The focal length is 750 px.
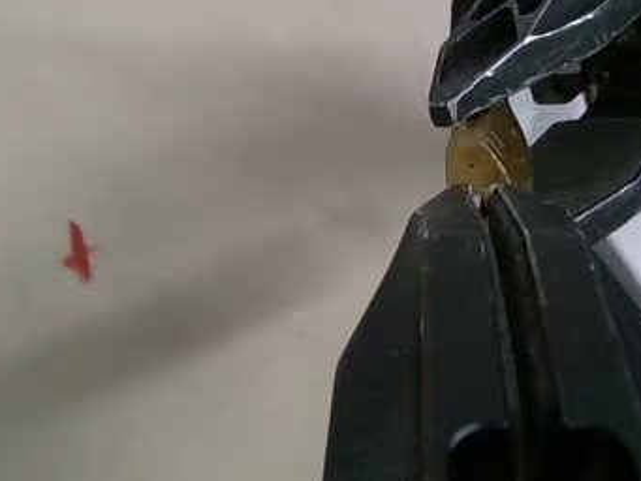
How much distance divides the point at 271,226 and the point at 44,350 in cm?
8.4

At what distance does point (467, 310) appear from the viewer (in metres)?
0.068

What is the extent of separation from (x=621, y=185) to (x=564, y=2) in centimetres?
3.5

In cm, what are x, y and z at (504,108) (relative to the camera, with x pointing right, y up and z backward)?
(2.8, 2.0, -11.2)

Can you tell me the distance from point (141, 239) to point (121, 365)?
34mm

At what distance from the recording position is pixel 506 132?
0.111 m

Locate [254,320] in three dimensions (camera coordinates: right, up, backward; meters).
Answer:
(-0.017, -0.021, -0.208)

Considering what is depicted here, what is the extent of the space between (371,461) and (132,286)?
0.133m

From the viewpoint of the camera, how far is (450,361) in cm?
6.4

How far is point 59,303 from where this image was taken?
0.169 meters

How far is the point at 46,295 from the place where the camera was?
16.8cm

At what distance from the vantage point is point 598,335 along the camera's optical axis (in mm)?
64

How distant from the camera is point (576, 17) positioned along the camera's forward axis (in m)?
0.115

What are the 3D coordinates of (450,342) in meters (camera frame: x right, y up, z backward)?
(0.011, -0.009, -0.066)

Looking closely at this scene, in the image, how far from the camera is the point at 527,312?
6.7 cm

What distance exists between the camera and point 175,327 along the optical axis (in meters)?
0.188
